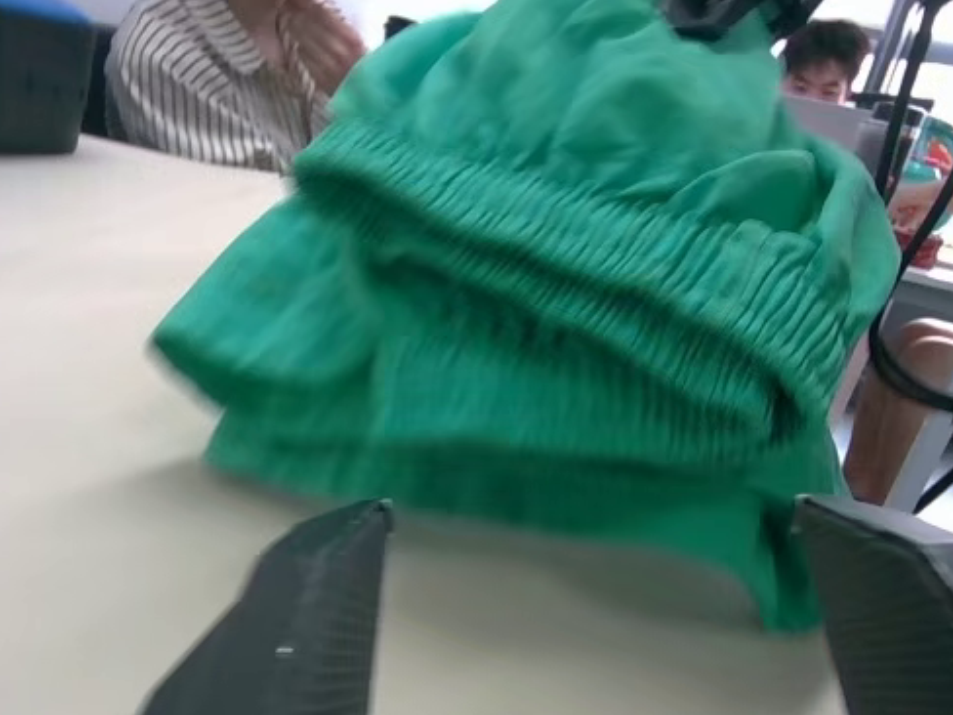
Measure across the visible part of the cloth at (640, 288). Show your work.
Actual size ≈ 15.2 cm
Endpoints: (298, 190), (850, 349)
Size in the image = sqrt((850 - 298)^2 + (349 - 190)^2) = 574 px
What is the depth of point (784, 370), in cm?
16.9
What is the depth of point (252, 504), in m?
0.217
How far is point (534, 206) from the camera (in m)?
0.190
